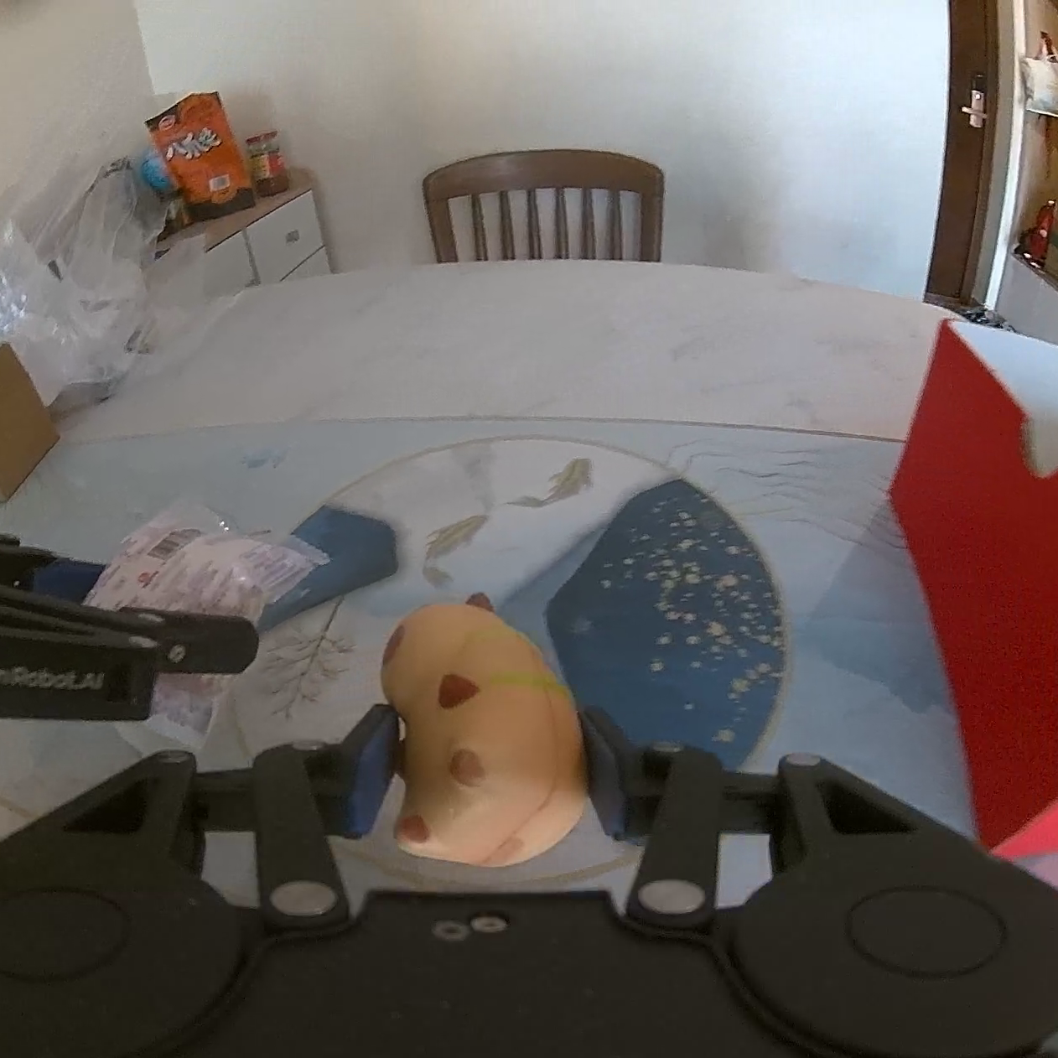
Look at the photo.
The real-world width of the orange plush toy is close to 36 millimetres.
